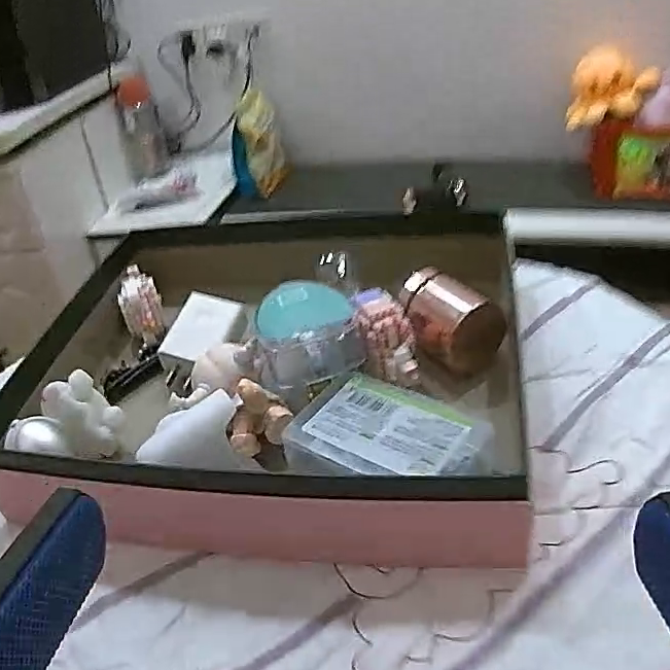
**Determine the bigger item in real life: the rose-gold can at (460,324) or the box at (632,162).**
the box

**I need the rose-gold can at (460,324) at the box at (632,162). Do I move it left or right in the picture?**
right

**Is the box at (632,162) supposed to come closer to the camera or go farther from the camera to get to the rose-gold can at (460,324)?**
closer

